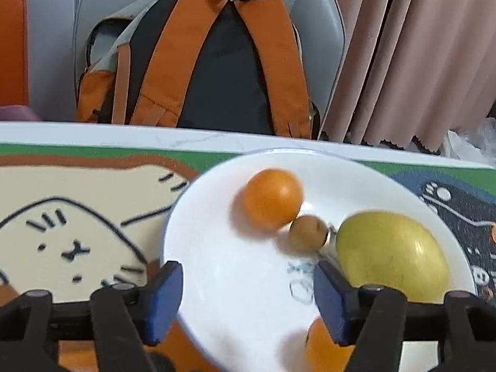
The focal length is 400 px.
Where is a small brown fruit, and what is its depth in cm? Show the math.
Position in the image: (307, 232)
Endpoints: (296, 251), (320, 218)
Size in pixels = √((320 − 296)² + (251 − 218)²) = 41 px
Physical size ≈ 2.9 cm
Depth = focal length × physical size ÷ size in pixels = 400 × 2.9 ÷ 41 = 28.3 cm
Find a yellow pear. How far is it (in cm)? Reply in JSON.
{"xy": [393, 256], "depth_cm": 21.7}
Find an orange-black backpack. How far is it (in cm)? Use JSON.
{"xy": [201, 65], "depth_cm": 57.6}
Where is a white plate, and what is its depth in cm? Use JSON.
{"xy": [211, 246], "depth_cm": 25.2}
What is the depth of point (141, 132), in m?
0.369
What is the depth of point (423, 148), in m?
1.927
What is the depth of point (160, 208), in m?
0.298
